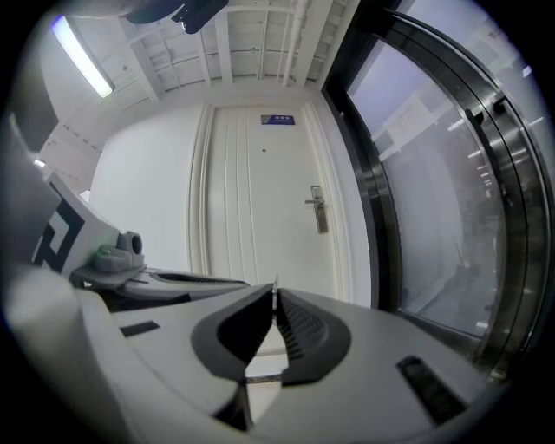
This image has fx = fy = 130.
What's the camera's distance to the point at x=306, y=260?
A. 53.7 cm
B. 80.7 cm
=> B. 80.7 cm
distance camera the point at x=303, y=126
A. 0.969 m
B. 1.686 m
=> A. 0.969 m
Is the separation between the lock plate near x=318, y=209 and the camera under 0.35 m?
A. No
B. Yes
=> A. No
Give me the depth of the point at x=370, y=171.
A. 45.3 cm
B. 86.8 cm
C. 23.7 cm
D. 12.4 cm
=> B. 86.8 cm
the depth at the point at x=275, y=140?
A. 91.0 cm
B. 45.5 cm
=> A. 91.0 cm
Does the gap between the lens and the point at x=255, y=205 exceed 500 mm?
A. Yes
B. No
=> A. Yes
